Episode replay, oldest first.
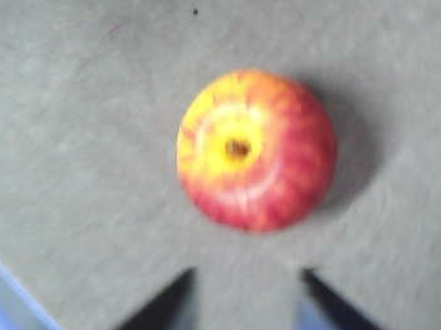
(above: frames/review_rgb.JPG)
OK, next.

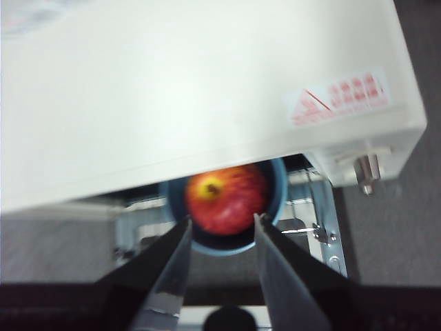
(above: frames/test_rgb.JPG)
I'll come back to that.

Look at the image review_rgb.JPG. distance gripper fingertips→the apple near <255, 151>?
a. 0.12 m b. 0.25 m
a. 0.12 m
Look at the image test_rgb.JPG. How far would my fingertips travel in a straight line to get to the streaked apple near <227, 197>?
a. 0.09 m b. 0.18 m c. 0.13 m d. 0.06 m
c. 0.13 m
